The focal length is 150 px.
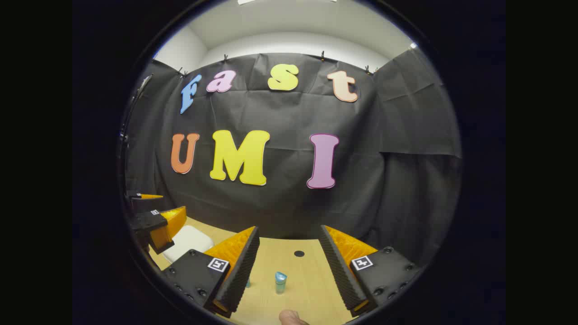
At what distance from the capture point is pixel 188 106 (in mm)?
774

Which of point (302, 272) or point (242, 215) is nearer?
point (302, 272)

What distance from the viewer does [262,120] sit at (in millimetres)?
744

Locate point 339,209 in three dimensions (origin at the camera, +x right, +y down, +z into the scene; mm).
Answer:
(312, 221, 817)

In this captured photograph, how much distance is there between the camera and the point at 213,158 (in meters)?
0.778

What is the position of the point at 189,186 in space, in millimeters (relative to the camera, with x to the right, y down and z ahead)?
(-626, 74, 811)

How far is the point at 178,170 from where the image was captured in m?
0.809

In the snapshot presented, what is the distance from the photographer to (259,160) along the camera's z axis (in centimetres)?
76.5

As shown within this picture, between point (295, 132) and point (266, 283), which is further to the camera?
point (295, 132)

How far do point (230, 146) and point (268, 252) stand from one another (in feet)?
2.230

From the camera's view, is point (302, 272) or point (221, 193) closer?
point (302, 272)

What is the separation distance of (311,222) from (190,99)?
1.261 m

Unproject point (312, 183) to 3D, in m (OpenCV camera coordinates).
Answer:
(0.138, 0.040, 0.768)

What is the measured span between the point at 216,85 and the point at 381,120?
3.741ft

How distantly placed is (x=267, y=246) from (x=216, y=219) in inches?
14.70

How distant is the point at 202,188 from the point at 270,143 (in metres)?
0.511

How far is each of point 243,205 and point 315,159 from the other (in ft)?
1.603

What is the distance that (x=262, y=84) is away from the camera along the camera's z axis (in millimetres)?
721

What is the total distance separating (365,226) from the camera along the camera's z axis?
0.837 meters

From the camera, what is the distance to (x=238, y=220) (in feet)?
2.666

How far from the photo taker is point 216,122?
754mm
